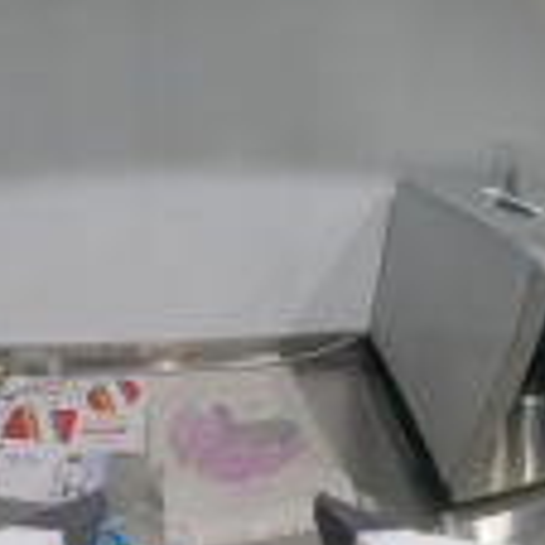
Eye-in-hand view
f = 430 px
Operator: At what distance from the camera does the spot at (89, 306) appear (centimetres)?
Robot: Approximately 58.0 cm.
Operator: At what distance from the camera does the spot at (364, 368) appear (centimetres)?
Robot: Approximately 66.5 cm.
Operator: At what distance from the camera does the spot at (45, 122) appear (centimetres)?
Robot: Approximately 46.9 cm.
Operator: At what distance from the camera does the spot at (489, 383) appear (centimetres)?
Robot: Approximately 36.3 cm.
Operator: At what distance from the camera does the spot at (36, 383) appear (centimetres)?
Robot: Approximately 54.3 cm.
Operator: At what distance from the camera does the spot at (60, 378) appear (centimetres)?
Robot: Approximately 56.1 cm.
